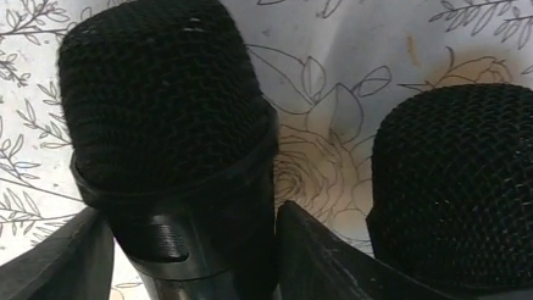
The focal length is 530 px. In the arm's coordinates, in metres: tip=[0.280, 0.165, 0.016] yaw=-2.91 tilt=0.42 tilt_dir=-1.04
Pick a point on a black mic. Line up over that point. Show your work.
Black mic: at (484, 218)
Going straight down, the gripper lands at: (194, 211)
Gap right in the picture ~ 0.064 m
Gap up in the picture ~ 0.023 m
Picture right, in the arm's axes = (cos(yaw), sin(yaw)) = (cos(-2.91), sin(-2.91)) = (-0.973, -0.230)
Picture up, in the arm's axes = (-sin(yaw), cos(yaw)) = (0.230, -0.973)
Move = gap right * picture right + gap up * picture up = 0.064 * (-0.973, -0.230) + 0.023 * (0.230, -0.973) = (-0.057, -0.037) m
New position = tip + move = (0.280, 0.165) + (-0.057, -0.037) = (0.223, 0.128) m
Length of the move = sqrt((-0.057)**2 + (-0.037)**2) = 0.068 m
Lined up already (within 0.02 m)? 0.068 >= 0.02, so no
